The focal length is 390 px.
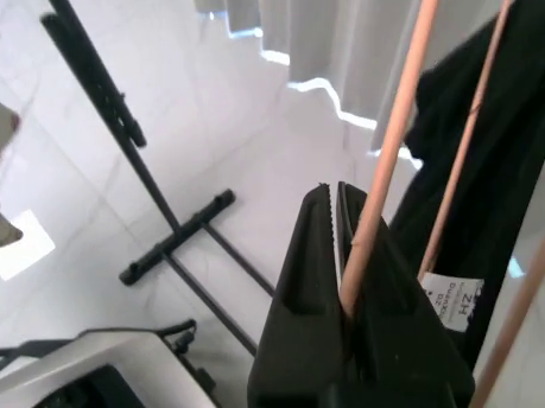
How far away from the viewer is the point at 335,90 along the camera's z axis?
136.3 cm

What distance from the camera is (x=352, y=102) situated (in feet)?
4.028

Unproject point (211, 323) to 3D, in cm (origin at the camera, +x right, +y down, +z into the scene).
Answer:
(-16.3, 32.8, 107.6)

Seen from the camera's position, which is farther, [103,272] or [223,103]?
[223,103]

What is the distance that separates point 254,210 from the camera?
1225 mm

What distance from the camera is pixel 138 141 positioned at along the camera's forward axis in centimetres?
79.7

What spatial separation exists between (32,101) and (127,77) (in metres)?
0.337

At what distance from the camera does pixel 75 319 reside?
1.092 metres

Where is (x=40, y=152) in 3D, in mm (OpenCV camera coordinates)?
(-767, -172, 1344)

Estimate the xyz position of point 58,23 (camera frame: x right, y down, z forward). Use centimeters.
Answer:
(-29.0, -24.8, 54.9)

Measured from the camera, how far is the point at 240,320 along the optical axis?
3.524 feet

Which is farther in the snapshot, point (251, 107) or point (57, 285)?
point (251, 107)

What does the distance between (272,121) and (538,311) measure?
103.2 centimetres

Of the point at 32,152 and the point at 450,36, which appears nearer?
the point at 450,36

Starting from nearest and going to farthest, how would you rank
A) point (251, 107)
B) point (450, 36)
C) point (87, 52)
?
1. point (87, 52)
2. point (450, 36)
3. point (251, 107)

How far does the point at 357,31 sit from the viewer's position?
3.237ft

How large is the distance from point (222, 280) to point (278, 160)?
43.9 centimetres

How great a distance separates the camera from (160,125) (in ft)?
4.551

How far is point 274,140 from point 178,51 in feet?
1.852

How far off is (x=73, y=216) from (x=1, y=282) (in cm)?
25.6

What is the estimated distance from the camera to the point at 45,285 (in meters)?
1.138

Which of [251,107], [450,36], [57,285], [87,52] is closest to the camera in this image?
[87,52]

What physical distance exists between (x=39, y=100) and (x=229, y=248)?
91.3cm
